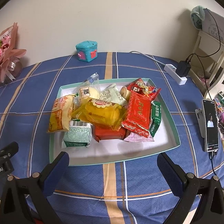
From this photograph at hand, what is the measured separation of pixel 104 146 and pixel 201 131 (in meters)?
0.304

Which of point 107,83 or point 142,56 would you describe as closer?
point 107,83

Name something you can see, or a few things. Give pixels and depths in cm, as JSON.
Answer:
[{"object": "orange-yellow packet", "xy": [60, 113], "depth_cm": 19.3}, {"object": "green-and-white packet", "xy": [77, 136], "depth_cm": 20.7}, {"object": "stand", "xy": [200, 124], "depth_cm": 25.8}, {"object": "red packet", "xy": [137, 115], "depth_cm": 21.1}, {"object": "yellow packet", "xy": [102, 115], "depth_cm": 19.8}]

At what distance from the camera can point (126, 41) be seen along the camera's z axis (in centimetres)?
45.6

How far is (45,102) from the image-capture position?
298 mm

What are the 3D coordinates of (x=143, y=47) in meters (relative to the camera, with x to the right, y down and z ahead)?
(0.168, -0.352, 0.475)

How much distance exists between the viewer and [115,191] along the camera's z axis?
0.166 meters

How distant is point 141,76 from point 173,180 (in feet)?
1.199

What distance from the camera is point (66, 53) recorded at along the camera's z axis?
482 mm

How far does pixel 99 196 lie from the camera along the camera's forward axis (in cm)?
15.8

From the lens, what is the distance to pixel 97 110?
0.646 ft

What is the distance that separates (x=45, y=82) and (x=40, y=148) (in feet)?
0.889

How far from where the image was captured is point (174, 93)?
331mm

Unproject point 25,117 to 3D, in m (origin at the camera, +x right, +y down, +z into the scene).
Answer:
(-0.282, 0.011, 0.262)

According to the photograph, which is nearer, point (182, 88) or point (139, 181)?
point (139, 181)

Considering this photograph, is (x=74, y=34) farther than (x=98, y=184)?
Yes

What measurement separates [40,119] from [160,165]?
313mm

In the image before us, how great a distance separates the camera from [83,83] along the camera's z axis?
0.265 meters
